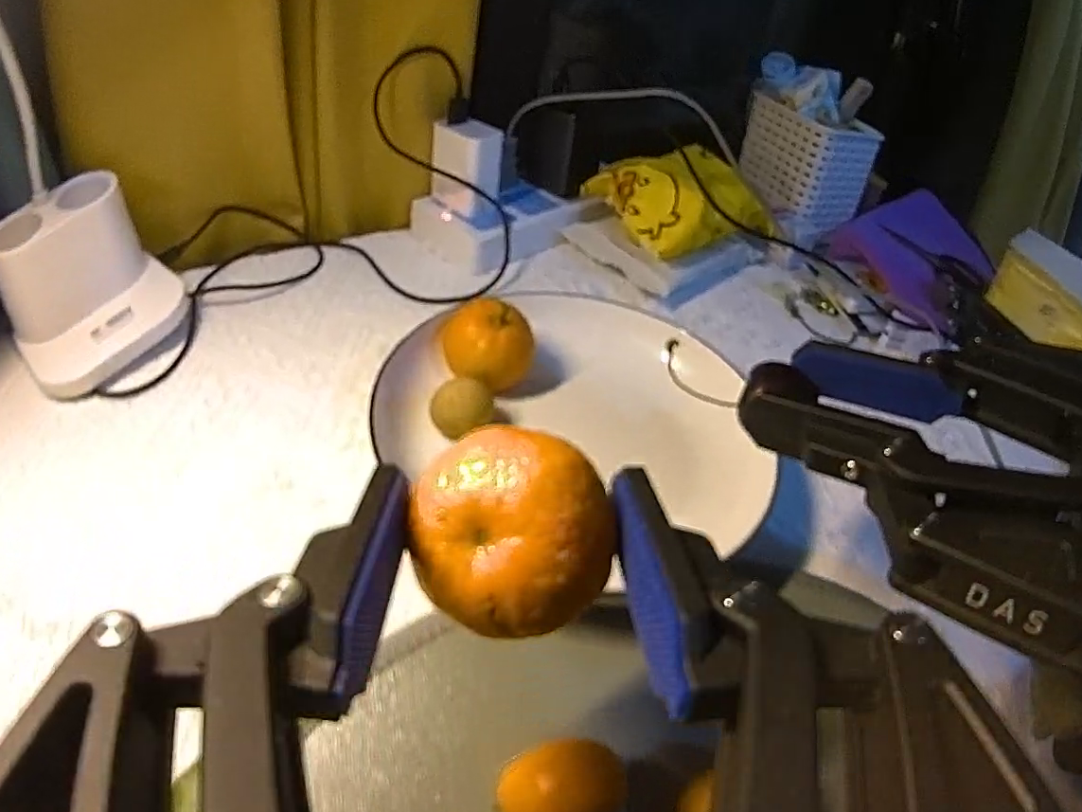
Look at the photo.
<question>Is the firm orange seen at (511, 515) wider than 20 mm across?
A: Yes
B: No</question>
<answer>A</answer>
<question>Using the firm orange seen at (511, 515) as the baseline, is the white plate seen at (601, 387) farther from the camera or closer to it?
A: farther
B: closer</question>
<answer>A</answer>
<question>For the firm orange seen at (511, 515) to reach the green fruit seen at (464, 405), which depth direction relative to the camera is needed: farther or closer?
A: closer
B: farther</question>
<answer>B</answer>
